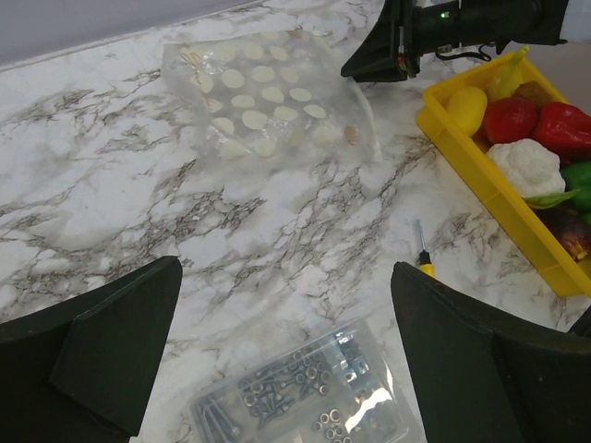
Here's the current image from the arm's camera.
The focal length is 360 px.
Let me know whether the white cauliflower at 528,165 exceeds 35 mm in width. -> yes
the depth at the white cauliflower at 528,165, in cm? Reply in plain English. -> The white cauliflower at 528,165 is at a depth of 49.1 cm.
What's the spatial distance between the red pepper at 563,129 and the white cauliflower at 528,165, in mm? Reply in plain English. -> Straight-line distance, the red pepper at 563,129 to the white cauliflower at 528,165: 90 mm.
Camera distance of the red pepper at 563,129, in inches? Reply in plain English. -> The range from the camera to the red pepper at 563,129 is 20.3 in.
